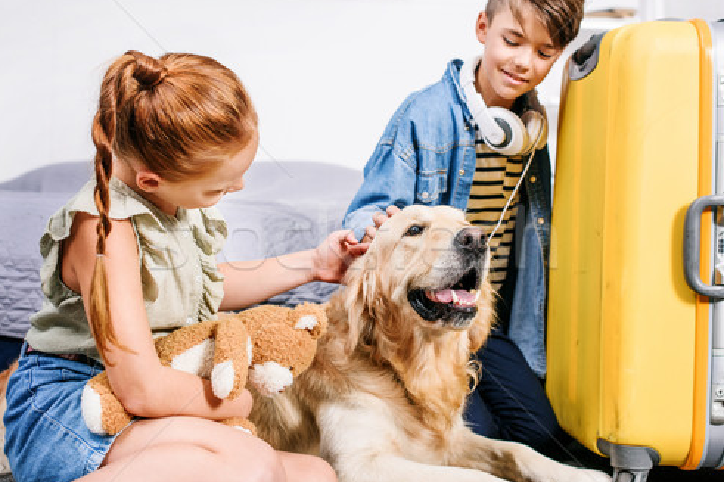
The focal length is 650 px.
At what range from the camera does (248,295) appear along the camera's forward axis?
1.23m

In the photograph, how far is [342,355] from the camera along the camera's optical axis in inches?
49.7

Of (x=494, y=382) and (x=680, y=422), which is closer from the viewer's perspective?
(x=680, y=422)

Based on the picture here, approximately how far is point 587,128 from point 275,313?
0.69 metres

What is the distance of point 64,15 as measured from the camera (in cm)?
204

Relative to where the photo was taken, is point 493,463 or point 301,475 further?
point 493,463

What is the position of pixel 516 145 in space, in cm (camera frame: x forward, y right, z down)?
(141, 34, -21)

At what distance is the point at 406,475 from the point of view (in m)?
1.14

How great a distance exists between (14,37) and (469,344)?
1.74 metres

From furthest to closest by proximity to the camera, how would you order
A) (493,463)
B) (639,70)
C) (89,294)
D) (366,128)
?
(366,128)
(493,463)
(639,70)
(89,294)

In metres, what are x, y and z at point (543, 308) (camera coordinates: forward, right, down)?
(1.47, 0.41, 0.15)

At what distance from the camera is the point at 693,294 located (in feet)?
3.64

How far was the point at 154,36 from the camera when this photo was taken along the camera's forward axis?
6.35 feet

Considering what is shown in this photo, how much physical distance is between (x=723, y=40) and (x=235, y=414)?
39.7 inches

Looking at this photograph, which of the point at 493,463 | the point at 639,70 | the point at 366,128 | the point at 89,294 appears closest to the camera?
the point at 89,294

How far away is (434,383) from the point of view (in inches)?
50.6

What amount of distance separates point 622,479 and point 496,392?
436mm

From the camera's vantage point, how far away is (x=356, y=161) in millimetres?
2015

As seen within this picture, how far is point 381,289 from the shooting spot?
1.25 metres

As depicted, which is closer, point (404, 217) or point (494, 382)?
point (404, 217)

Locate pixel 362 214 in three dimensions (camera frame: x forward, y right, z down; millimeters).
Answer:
(1353, 0, -55)

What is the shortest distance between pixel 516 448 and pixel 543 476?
0.29 feet

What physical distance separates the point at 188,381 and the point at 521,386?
2.79 feet
